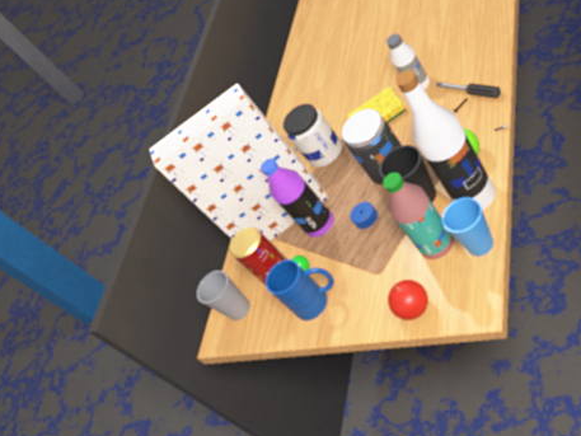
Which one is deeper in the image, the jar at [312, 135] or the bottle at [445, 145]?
jar
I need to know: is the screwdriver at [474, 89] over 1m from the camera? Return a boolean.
true
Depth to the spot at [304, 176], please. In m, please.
1.42
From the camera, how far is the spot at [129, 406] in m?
2.52
